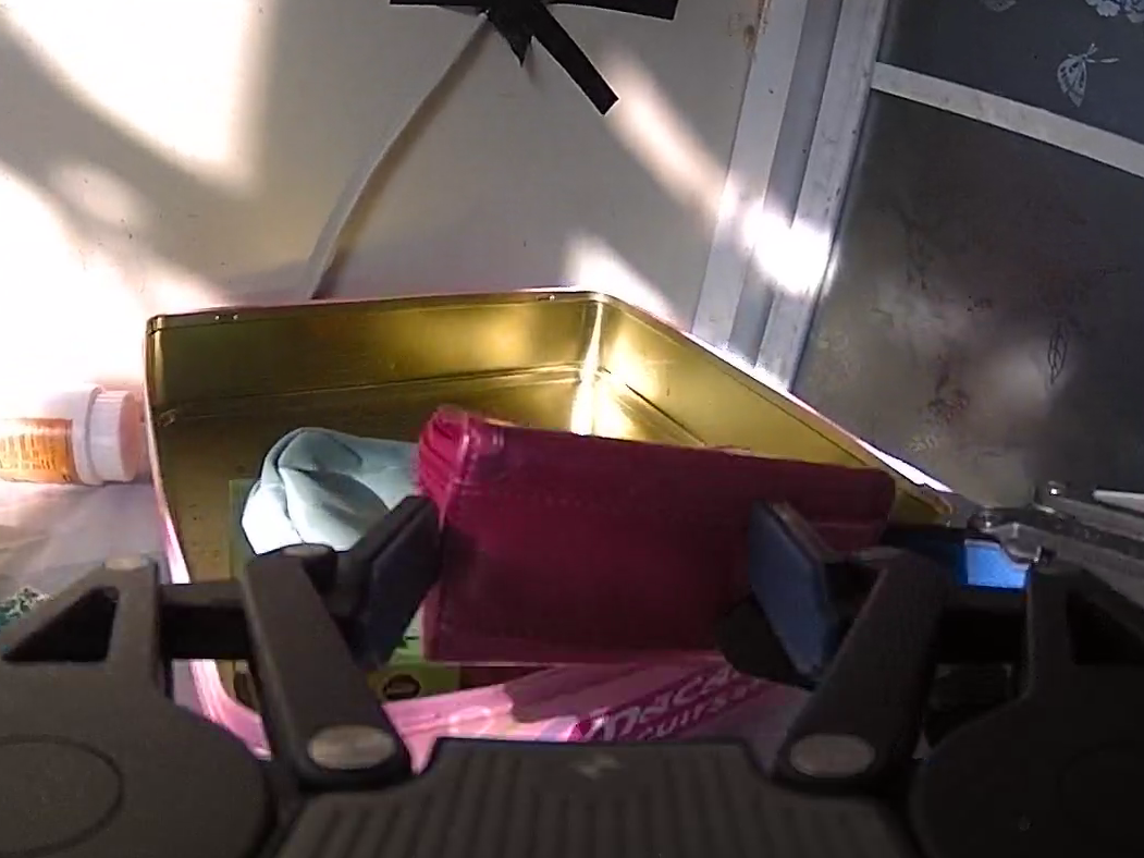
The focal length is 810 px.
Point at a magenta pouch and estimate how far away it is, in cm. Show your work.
Position in the image: (644, 552)
Opposite edges: (630, 660), (661, 444)
Span in pixels = √((661 - 630)² + (660 - 444)²) = 218 px
Real span ≈ 4.1 cm
Distance from the camera = focal length · real span / span in pixels = 810 · 4.1 / 218 = 15.2 cm
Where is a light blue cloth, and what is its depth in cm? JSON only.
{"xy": [318, 487], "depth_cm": 26.8}
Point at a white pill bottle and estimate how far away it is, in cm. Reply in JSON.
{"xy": [35, 438], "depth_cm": 32.2}
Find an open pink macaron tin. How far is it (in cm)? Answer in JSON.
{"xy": [394, 340], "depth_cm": 48.7}
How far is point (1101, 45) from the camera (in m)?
0.48
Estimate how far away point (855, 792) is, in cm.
5.6
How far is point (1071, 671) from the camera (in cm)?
6.4
